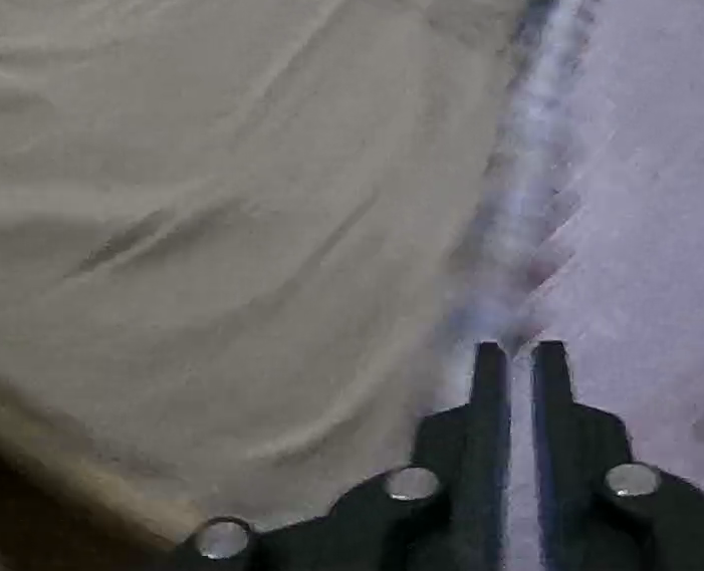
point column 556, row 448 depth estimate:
8.5 centimeters
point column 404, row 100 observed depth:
36.1 centimeters
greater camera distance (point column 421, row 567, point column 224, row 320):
Point column 224, row 320
